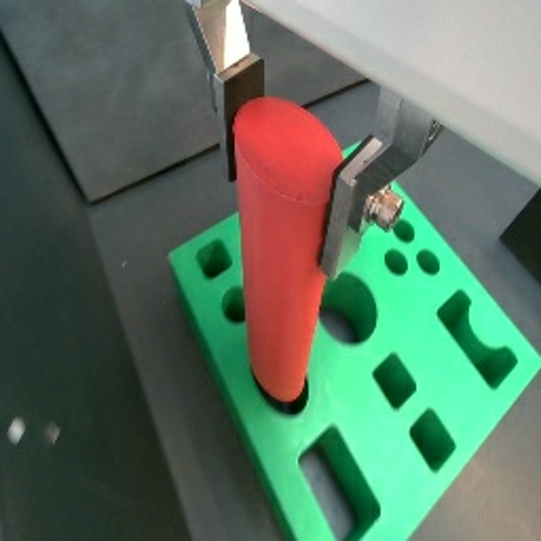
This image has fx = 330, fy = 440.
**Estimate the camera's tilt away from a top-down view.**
Approximately 34 degrees.

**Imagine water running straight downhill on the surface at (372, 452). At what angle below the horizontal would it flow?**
Approximately 0 degrees.

